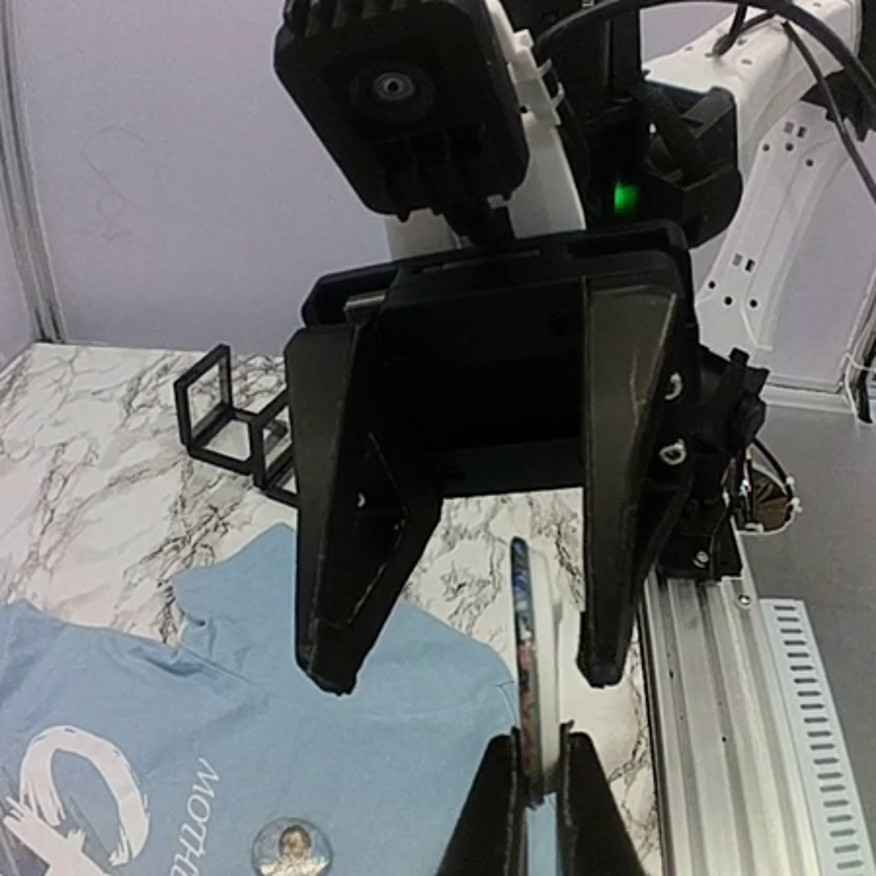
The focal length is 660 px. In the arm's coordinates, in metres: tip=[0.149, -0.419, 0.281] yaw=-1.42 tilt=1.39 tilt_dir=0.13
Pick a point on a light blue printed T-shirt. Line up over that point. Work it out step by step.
Light blue printed T-shirt: pixel (69, 750)
Spot straight below the gripper: (541, 763)
Gap right in the image ≈ -0.260 m
Gap up in the image ≈ 0.082 m
Image right, in the arm's axes = (cos(yaw), sin(yaw)) = (cos(-1.42), sin(-1.42)) = (0.150, -0.989)
Image up, in the arm's axes = (-sin(yaw), cos(yaw)) = (0.989, 0.150)
Move = gap right · image right + gap up · image up = -0.260 · (0.150, -0.989) + 0.082 · (0.989, 0.150) = (0.042, 0.269) m
Goal = tip + move = (0.149, -0.419) + (0.042, 0.269) = (0.191, -0.150) m
Length of the move = √(0.042² + 0.269²) = 0.272 m
Already lined up (within 0.02 m)? 0.272 ≥ 0.02, so no
